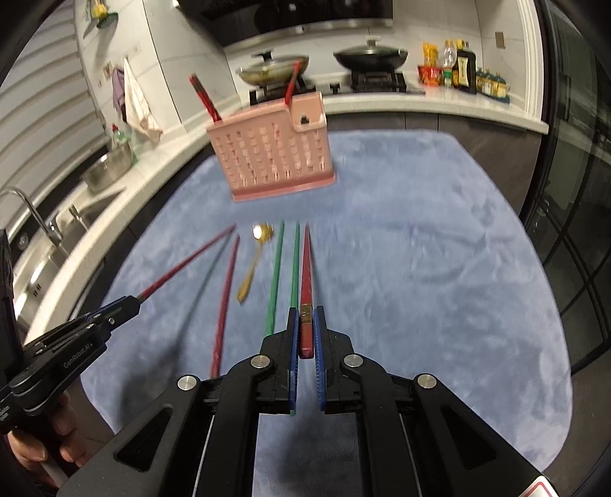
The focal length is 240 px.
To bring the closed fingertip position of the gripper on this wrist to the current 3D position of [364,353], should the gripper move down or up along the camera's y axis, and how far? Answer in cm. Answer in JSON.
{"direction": "down", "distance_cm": 4.9}

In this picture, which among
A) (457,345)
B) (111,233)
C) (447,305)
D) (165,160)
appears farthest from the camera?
(165,160)

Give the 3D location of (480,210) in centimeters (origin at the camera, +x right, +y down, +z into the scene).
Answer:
(25.8, -7.0, 27.9)

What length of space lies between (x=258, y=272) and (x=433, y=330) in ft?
0.680

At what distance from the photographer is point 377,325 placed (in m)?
0.211

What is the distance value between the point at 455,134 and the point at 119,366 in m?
1.049

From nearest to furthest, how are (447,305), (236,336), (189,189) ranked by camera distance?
1. (447,305)
2. (236,336)
3. (189,189)

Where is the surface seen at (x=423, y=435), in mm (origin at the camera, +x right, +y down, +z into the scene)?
(31, 48, 44)

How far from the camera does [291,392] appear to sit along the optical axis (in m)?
0.064

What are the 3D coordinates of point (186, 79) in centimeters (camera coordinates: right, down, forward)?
(-51.2, -75.0, 69.1)

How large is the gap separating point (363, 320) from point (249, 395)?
17.6cm

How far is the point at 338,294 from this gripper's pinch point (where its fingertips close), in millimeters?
118

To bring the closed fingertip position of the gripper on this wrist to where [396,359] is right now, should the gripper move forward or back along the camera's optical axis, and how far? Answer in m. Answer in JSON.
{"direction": "forward", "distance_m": 0.055}

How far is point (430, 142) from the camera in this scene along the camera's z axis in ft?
1.455

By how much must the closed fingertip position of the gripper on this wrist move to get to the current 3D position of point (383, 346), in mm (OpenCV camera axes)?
(67, 44, 67)

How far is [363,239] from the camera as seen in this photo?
287 millimetres

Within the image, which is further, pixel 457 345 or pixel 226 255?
pixel 226 255

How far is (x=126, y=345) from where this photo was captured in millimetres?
245

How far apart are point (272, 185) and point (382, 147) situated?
255 mm

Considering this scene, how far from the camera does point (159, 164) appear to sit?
0.564 meters

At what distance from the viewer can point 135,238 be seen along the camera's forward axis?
1.545 ft

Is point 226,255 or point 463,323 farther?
point 226,255

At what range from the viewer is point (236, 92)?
1106 millimetres

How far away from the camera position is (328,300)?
0.241 meters

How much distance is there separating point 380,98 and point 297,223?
583 millimetres

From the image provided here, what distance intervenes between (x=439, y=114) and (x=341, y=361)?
842 millimetres
